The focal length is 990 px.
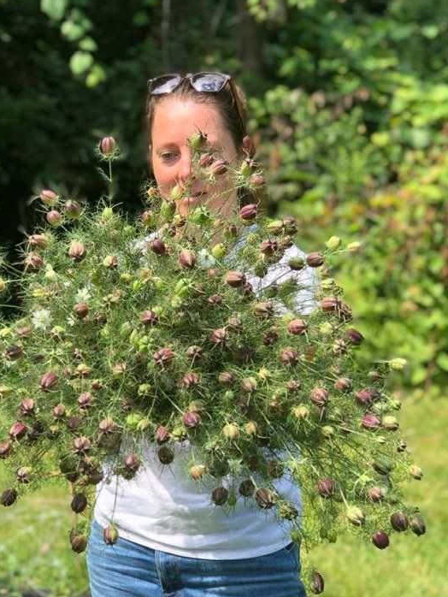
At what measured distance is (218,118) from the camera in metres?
1.77

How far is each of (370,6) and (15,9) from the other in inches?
147

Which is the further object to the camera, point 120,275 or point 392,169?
point 392,169

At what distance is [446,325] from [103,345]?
15.7ft

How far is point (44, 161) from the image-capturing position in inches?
284

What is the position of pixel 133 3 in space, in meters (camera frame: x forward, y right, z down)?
(7.55, -0.69, -2.24)

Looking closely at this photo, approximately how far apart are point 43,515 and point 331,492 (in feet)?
9.08

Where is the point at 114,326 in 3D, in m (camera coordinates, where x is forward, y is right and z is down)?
(1.45, -0.16, 0.04)

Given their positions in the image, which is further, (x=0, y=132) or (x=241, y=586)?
(x=0, y=132)

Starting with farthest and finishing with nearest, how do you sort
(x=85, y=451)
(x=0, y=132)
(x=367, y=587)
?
(x=0, y=132)
(x=367, y=587)
(x=85, y=451)

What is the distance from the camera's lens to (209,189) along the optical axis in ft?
5.06

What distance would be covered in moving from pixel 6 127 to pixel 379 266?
291 cm

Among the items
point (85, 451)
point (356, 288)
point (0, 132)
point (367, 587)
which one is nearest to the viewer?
point (85, 451)

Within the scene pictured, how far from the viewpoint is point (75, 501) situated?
58.8 inches

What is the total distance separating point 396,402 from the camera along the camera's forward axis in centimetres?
155

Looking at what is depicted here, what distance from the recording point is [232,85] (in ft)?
6.05

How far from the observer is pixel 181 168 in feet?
5.52

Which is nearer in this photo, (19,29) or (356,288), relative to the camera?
(356,288)

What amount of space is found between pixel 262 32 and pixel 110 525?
618cm

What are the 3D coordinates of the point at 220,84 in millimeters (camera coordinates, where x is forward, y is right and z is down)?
(1792, -7, -385)

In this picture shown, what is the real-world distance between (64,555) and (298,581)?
2.14 m

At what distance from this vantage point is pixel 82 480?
58.4 inches

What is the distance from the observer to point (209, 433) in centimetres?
142
